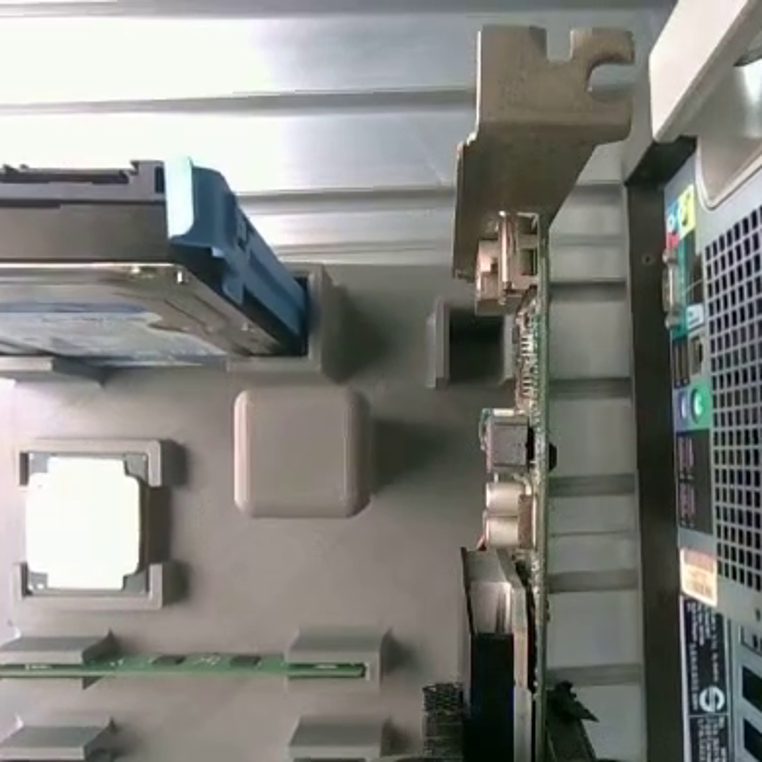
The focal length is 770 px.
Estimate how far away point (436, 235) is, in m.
0.314
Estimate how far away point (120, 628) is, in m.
0.307
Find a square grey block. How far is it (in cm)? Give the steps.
Position in the image: (299, 438)
Edge pixels: (235, 452), (368, 452)
Span in pixels = 368 − 235 = 133 px
Actual span ≈ 2.9 cm
Depth = focal length × actual span / span in pixels = 770 × 2.9 / 133 = 16.8 cm
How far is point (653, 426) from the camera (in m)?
0.301
